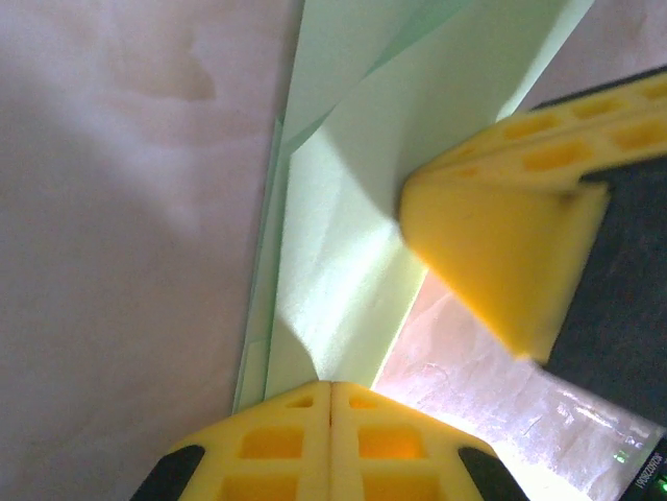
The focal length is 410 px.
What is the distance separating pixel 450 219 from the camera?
0.253 ft

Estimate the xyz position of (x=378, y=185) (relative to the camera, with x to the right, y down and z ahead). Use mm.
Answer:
(11, -14, 85)

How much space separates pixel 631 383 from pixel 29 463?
9.6 centimetres

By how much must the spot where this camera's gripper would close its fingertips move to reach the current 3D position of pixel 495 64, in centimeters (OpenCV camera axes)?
(3.9, -7.9, 0.2)

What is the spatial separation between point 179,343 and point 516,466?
17.3 centimetres

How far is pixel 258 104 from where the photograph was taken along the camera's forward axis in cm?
6.7

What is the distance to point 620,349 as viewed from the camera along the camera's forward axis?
0.065 meters

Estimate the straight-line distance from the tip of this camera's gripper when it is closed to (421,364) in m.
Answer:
0.033

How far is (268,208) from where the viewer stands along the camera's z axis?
0.073 metres

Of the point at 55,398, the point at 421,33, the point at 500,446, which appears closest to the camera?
the point at 55,398

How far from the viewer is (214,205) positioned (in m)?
0.067

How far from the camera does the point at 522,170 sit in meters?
0.071

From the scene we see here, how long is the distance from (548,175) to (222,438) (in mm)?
67

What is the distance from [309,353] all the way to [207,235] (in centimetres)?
3.4

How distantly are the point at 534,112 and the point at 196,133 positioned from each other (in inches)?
2.94

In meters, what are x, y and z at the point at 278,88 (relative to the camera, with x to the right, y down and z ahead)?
(-0.008, -0.027, 0.068)

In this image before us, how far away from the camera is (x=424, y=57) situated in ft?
0.272

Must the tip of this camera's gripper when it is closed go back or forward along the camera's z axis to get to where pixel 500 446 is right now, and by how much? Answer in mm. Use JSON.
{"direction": "forward", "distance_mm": 69}

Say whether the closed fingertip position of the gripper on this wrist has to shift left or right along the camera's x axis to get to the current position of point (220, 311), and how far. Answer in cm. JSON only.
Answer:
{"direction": "left", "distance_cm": 2.0}

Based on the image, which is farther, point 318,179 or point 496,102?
point 496,102

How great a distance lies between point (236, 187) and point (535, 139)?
0.190ft

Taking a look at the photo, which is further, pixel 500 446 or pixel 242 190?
pixel 500 446

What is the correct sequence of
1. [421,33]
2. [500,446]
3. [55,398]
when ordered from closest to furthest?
[55,398], [421,33], [500,446]

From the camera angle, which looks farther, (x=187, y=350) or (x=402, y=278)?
(x=402, y=278)

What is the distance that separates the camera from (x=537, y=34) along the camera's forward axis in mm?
103

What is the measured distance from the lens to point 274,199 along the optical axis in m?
0.073

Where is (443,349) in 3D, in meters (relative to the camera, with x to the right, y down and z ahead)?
(0.034, 0.027, 0.119)
